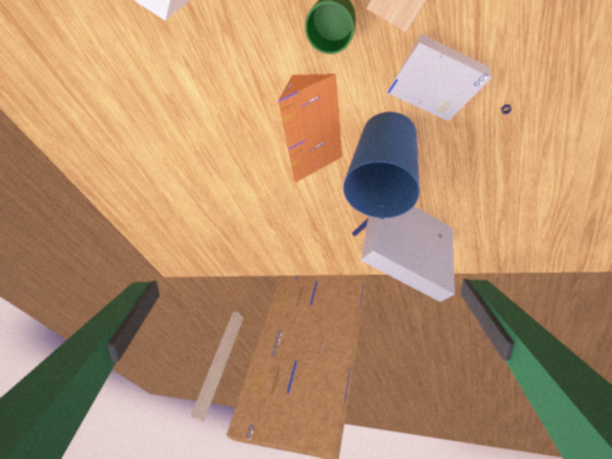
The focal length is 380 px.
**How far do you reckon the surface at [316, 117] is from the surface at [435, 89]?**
About 14.2 cm.

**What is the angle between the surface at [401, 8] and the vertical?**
About 90°.

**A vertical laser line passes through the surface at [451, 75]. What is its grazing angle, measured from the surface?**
About 72°.

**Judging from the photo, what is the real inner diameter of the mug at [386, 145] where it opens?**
About 8.3 cm.

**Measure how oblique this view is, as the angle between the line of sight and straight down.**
About 50°.

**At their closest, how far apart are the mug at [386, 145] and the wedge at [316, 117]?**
About 2.9 cm.

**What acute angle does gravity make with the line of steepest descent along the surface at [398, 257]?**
About 1°.

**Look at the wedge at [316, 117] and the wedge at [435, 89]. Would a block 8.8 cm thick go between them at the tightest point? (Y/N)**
N.

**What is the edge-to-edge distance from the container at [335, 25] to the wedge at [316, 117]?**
About 3.8 cm.

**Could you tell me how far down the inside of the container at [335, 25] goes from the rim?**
About 2.6 cm.

